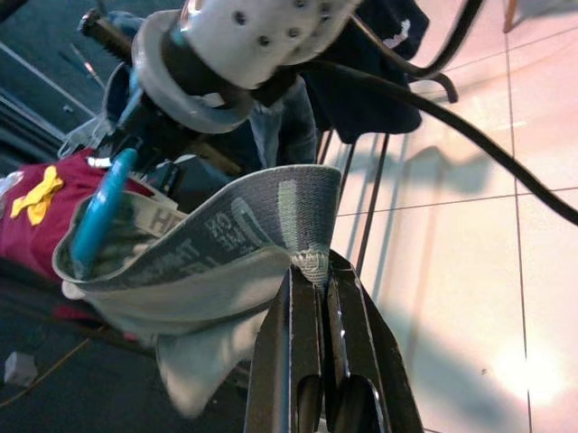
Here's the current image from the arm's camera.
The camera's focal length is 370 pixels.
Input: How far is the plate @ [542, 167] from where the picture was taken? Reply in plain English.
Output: No plate in view, so I can't say.
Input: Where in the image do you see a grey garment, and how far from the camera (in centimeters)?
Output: [226, 234], 11 cm
